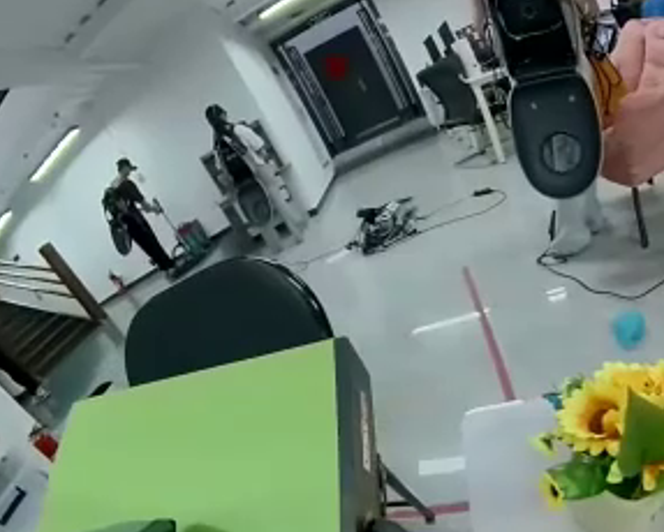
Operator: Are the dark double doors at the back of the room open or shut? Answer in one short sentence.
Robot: The dark doors are shut.
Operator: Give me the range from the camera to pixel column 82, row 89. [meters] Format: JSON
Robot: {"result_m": 3.59}
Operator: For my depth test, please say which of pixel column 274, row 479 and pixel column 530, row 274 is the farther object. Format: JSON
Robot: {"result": "pixel column 530, row 274"}
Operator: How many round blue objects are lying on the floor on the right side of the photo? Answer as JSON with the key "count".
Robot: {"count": 1}
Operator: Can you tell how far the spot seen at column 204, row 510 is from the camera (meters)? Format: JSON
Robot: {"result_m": 0.09}
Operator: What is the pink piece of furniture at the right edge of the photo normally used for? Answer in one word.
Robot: Sitting
